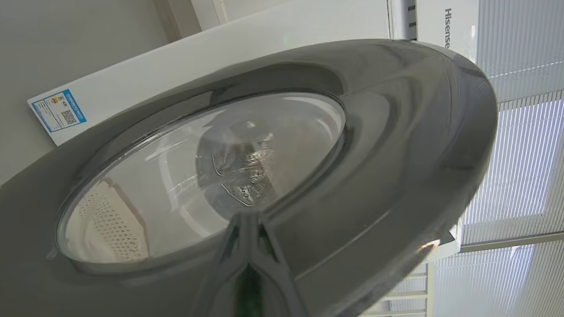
- the surface at (x=500, y=296) camera depth: 1.67 m
- Euclidean distance the surface at (x=470, y=262) to the surface at (x=462, y=264): 0.04 m
- the surface at (x=30, y=37) or the surface at (x=229, y=42) in front: the surface at (x=229, y=42)
- the surface at (x=470, y=262)/the surface at (x=125, y=96) farther from lens: the surface at (x=470, y=262)
- the surface at (x=30, y=37) to the surface at (x=500, y=296) dist: 2.40 m
